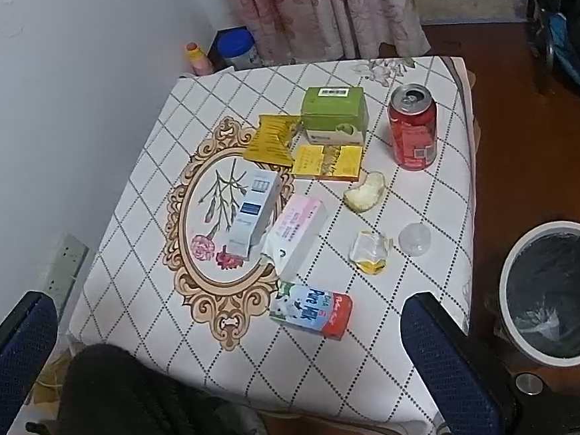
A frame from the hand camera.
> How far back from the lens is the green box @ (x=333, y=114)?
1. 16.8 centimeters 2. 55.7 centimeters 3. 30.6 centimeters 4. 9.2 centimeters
2
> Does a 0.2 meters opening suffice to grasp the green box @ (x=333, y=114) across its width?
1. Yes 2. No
1
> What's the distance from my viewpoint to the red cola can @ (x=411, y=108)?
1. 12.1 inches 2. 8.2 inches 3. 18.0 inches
3
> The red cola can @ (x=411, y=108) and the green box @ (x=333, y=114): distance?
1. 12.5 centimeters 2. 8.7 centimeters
1
